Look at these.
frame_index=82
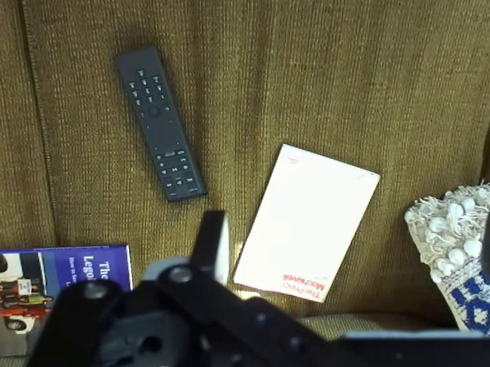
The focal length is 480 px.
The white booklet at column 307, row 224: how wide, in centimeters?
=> About 12.6 centimetres.
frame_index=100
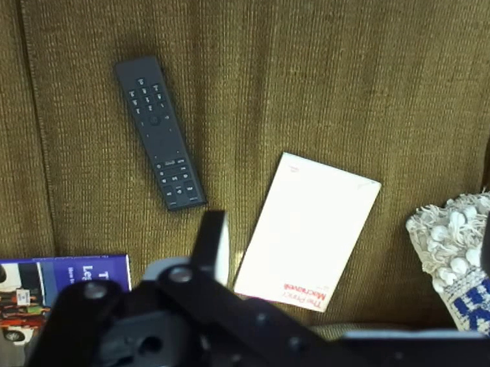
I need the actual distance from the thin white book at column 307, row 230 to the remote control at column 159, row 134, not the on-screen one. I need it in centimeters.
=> I get 21.2 centimetres.
